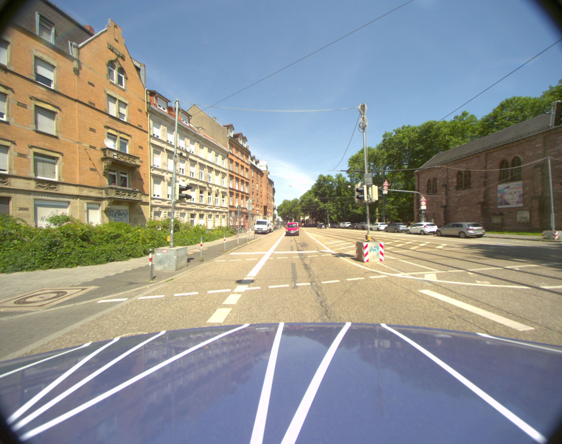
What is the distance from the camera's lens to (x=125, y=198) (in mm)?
18344

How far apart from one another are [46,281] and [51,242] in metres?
1.93

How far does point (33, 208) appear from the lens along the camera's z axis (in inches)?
541

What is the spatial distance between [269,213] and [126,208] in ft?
139

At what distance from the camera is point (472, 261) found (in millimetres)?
7839

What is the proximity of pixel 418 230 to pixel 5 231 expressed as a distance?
31.9m

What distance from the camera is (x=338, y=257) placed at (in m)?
9.16

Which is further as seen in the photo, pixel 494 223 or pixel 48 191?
pixel 494 223

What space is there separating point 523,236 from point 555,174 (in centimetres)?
640

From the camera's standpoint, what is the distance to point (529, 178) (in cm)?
1948

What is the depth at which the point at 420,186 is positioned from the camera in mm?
32180

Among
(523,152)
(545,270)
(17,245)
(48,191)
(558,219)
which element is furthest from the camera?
(523,152)

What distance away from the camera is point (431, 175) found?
1186 inches

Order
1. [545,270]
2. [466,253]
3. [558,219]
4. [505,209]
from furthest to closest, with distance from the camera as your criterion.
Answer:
[505,209]
[558,219]
[466,253]
[545,270]

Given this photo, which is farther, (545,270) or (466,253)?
(466,253)

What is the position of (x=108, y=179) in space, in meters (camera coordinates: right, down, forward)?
(-16.04, -4.16, 18.26)

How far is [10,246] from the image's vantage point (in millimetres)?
7039

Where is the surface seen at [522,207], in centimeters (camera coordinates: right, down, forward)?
(2437, -171, 2001)

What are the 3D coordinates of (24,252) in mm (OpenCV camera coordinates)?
(-8730, 954, 6688)

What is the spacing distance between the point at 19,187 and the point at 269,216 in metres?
49.0

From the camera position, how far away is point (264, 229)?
3003 cm

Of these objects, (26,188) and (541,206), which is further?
(541,206)

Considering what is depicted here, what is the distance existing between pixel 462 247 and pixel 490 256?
411cm
